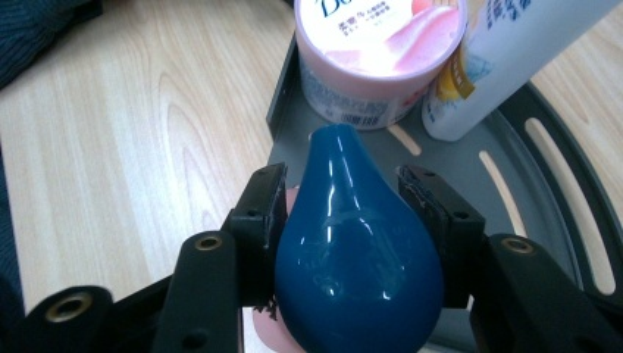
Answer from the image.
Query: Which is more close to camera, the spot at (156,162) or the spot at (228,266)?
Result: The spot at (228,266) is closest.
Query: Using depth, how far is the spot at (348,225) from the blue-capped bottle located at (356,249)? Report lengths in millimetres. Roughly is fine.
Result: About 6 millimetres.
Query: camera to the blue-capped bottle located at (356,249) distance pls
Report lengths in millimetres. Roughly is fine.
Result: 70 millimetres from the camera.
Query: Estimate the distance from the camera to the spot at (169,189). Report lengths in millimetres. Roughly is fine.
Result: I'd estimate 223 millimetres.
